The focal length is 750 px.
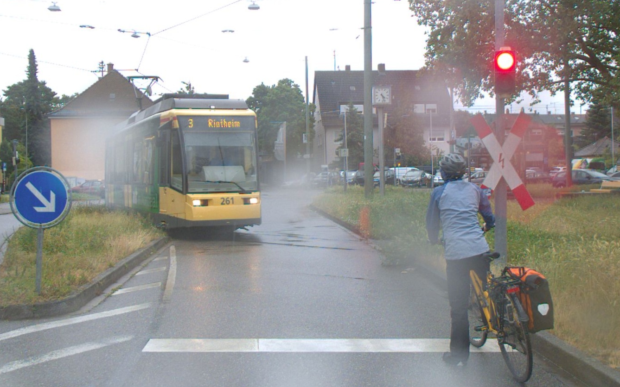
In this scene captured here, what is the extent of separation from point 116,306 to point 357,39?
20.7 metres

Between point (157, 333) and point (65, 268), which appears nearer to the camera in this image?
point (157, 333)

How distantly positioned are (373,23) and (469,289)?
2136 cm

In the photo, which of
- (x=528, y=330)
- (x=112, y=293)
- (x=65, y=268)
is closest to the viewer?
(x=528, y=330)

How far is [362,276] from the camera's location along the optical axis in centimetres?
1060

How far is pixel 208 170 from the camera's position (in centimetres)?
1758

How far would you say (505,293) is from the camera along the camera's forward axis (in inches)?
218

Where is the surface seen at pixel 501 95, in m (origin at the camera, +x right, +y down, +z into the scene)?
(10.91, -5.34, 42.77)

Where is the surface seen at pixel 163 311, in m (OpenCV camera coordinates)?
(-1.70, 1.30, 8.66)

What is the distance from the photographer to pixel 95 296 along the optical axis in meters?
8.79

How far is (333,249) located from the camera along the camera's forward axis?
14.5m

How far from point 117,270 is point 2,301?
262cm

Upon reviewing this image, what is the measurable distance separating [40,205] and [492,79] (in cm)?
3414

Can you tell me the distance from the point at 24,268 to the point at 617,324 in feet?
25.6

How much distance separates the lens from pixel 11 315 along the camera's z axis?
835cm

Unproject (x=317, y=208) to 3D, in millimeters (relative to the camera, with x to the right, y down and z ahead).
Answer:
(307, 612, 31962)

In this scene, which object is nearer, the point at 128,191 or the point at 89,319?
the point at 89,319

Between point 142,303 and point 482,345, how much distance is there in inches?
173

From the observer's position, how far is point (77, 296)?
8.48 meters

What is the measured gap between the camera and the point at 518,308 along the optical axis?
5.45 m

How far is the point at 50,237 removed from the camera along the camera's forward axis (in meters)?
13.1

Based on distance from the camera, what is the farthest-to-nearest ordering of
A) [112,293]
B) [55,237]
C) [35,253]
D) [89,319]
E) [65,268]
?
[55,237] > [35,253] > [65,268] > [112,293] > [89,319]

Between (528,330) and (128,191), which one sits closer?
(528,330)
